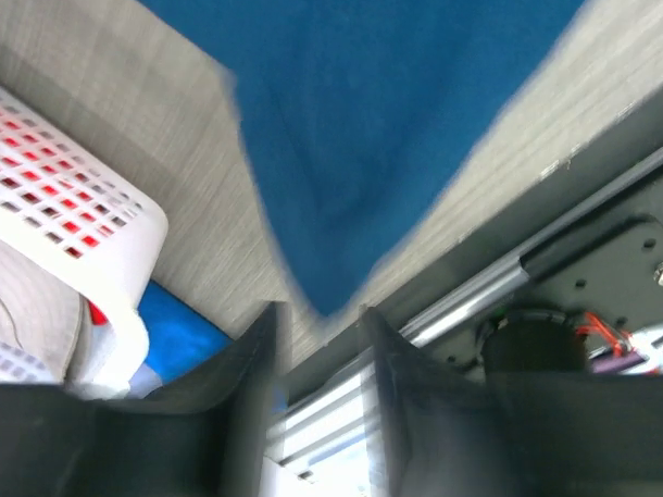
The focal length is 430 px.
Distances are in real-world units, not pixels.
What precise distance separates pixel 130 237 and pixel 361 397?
23.3cm

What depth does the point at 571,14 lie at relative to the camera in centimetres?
18.4

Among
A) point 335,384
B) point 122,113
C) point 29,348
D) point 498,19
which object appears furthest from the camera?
point 335,384

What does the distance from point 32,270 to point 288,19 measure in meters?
0.216

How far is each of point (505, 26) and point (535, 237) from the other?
0.118 meters

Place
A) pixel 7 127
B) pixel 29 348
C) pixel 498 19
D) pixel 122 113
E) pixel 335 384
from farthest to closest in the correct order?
pixel 335 384 > pixel 29 348 > pixel 122 113 > pixel 7 127 > pixel 498 19

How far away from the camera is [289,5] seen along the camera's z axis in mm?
201

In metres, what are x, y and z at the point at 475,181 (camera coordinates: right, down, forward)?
(0.080, -0.037, 0.236)

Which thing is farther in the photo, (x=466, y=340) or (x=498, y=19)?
(x=466, y=340)

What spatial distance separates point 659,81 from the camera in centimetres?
19.2

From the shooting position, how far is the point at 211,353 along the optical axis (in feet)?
1.134

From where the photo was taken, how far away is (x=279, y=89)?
227mm

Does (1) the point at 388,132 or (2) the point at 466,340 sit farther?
(2) the point at 466,340

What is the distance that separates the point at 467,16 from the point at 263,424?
0.625 ft

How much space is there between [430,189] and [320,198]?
65 mm

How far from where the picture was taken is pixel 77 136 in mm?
269

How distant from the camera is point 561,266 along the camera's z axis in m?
0.255

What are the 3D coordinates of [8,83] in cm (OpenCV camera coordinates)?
(-19.5, -9.9, 25.6)

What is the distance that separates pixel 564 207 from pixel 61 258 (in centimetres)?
25.1

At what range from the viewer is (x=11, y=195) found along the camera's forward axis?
0.186 meters

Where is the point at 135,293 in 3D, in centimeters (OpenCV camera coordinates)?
(-9.9, 2.3, 21.5)

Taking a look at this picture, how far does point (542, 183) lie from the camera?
230 millimetres
